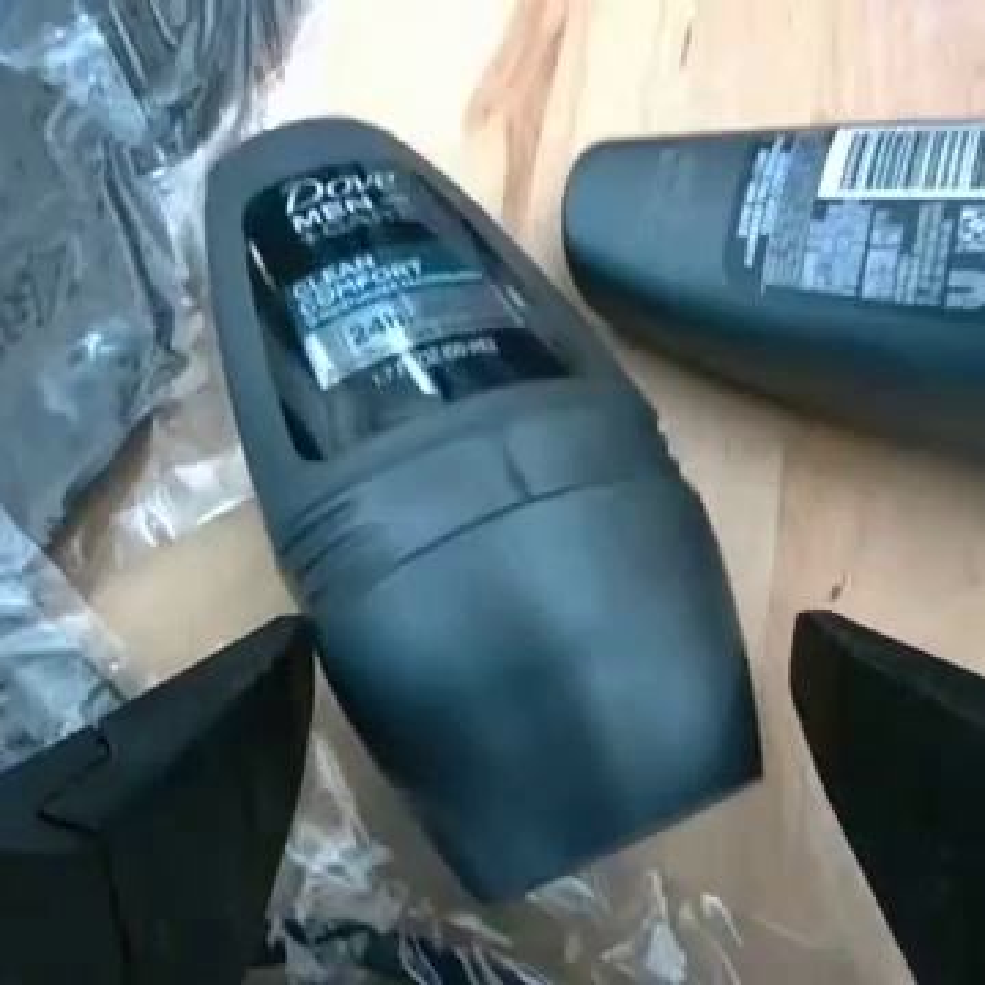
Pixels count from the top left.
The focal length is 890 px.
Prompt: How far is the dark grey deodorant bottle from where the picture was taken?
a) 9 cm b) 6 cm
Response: a

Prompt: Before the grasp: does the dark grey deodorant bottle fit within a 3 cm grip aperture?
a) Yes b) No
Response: b

